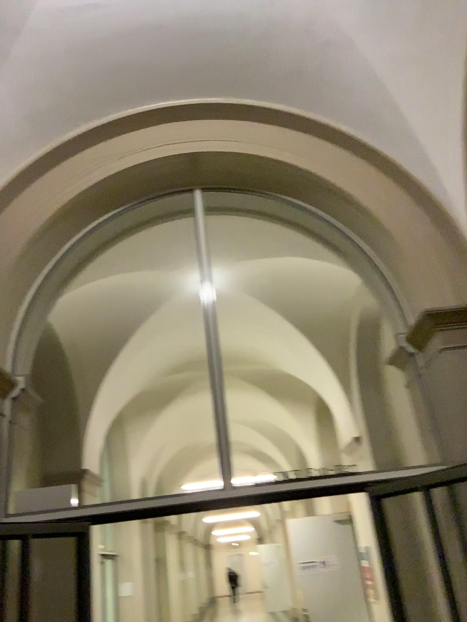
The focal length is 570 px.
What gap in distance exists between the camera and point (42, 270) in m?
3.77

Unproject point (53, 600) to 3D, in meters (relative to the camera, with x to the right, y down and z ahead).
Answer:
(-0.85, 1.37, 2.69)

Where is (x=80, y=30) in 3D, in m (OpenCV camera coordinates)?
(-0.86, -1.56, 3.16)

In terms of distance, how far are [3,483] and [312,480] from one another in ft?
5.76

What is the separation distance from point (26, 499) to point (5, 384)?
0.68m

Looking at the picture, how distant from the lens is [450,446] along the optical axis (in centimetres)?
328

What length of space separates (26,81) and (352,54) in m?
1.88

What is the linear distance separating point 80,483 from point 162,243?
2007mm

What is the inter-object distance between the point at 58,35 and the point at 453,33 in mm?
2177

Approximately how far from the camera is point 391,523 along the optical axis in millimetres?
3044

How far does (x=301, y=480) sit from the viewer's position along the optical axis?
331cm

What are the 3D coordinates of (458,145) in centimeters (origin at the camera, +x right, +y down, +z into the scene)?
(132, -97, 333)

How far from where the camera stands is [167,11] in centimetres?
326

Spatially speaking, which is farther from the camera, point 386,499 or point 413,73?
point 413,73

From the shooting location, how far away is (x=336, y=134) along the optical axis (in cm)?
382

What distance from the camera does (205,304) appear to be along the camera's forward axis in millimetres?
3797

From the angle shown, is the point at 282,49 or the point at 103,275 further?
the point at 103,275

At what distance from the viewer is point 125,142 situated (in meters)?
3.90

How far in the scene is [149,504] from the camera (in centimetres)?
329

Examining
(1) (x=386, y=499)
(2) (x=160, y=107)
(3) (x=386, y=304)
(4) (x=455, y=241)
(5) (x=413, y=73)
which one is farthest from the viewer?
(3) (x=386, y=304)

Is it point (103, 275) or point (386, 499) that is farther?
point (103, 275)

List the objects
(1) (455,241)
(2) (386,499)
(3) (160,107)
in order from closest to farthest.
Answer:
1. (2) (386,499)
2. (1) (455,241)
3. (3) (160,107)

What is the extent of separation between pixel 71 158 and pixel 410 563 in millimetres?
3237
